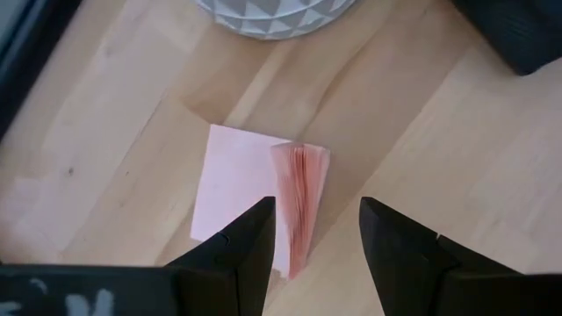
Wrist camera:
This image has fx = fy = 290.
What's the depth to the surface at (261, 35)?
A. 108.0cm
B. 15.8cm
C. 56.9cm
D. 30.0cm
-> B. 15.8cm
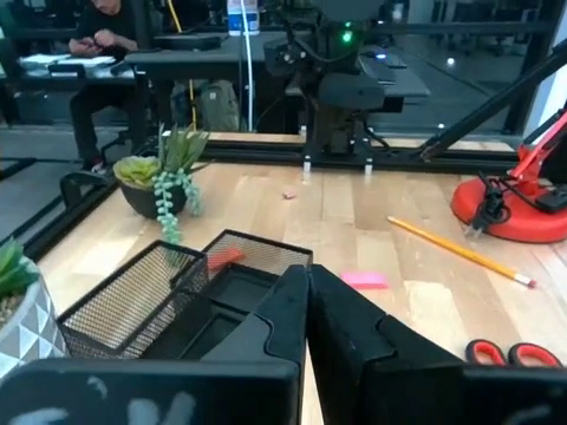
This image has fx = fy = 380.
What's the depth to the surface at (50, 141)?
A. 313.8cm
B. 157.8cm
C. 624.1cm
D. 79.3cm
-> A. 313.8cm
